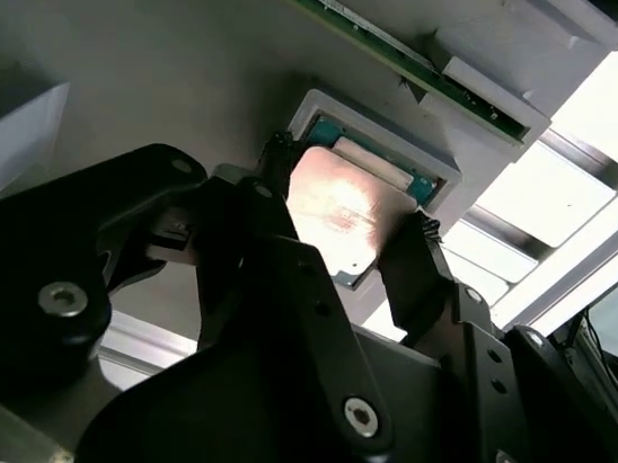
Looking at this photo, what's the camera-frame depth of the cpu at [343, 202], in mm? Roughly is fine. approx. 148 mm
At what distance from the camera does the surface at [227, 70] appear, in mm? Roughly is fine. approx. 139 mm
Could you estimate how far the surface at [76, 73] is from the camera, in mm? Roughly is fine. approx. 142 mm
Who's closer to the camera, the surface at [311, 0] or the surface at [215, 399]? the surface at [215, 399]
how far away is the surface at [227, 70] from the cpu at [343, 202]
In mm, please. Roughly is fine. approx. 56 mm
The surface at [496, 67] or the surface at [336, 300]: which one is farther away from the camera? the surface at [496, 67]
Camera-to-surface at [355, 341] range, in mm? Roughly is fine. approx. 77 mm
